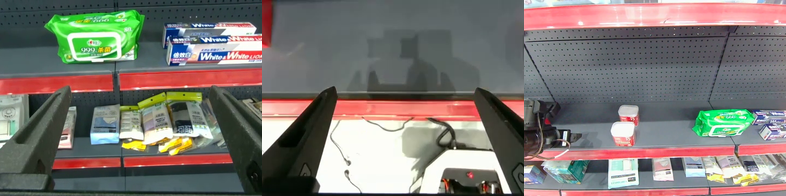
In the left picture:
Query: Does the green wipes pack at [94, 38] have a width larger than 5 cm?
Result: Yes.
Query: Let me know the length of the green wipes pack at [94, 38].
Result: 18.4 cm.
